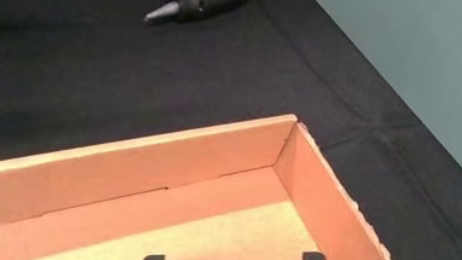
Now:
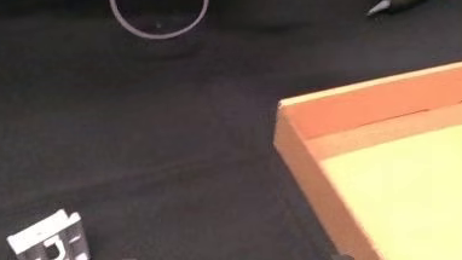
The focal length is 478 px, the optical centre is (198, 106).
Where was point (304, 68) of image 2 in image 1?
[9, 98]
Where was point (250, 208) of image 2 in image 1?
out of view
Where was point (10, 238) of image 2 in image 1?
out of view
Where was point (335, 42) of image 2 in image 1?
[81, 59]
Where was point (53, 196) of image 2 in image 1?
out of view
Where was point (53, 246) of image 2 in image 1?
out of view
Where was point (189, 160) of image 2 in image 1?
out of view
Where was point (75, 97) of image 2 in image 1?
out of view
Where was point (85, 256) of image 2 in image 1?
out of view
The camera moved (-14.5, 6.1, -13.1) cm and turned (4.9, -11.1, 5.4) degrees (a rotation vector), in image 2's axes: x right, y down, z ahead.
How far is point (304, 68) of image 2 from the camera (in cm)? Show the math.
Same point in image 1: (9, 98)
Lens distortion: small
Without the rotation = (9, 98) rotated by (-4.9, 11.1, -5.4) degrees = (111, 151)
Parallax in x = 111 - 304 = -193 px
Pixels from centre = 111 - 198 = -87 px
Depth = (focal length · move right - pixels from centre · move ahead) / parallax = (478 · (-14.5) - (-87) · (-13.1)) / (-193) = (-6931 - 1139.7) / (-193) = -8070.7 / (-193) = 41.8 cm
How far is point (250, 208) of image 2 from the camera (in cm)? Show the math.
Same point in image 1: out of view, so can't triangulate
Depth by eye ≈ 30.4 cm
